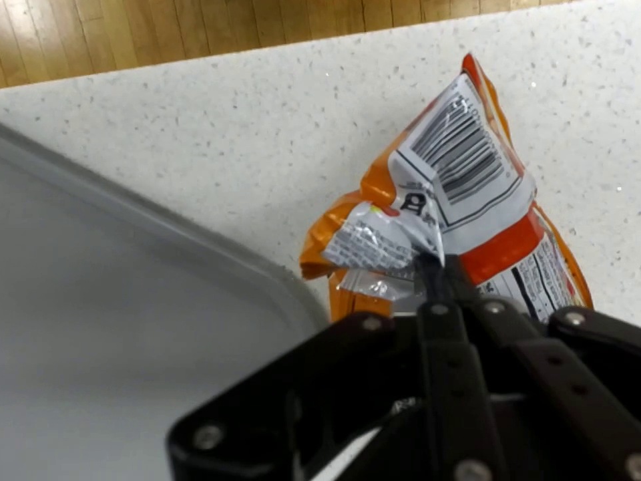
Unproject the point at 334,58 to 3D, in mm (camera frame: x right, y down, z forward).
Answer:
(7, -85, 226)

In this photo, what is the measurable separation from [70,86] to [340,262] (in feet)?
0.591

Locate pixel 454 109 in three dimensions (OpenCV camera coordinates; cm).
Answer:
(4.4, -4.3, 15.8)

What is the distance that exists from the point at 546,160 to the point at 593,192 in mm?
27

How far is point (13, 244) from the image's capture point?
11.61 inches

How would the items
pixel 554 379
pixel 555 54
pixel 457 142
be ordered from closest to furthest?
pixel 554 379 < pixel 457 142 < pixel 555 54

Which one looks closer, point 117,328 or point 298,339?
point 298,339

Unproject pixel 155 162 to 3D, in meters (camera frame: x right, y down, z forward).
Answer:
(-0.086, -0.041, 0.262)

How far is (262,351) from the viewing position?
28.5 centimetres

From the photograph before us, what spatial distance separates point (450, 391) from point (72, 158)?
252 mm

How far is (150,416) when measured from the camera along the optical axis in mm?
317

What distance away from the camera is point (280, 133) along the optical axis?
0.243m

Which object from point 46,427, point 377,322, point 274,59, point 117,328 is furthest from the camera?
point 46,427

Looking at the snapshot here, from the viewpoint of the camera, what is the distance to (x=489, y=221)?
0.165 metres

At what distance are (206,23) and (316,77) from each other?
0.968 m

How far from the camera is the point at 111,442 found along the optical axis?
0.330 meters

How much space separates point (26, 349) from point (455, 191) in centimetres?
29.0

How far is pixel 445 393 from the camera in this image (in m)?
0.085

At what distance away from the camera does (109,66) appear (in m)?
1.157

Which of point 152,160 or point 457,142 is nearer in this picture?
point 457,142

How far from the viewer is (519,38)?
20.8 cm

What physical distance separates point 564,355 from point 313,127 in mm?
172

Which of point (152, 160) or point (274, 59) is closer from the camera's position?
point (274, 59)
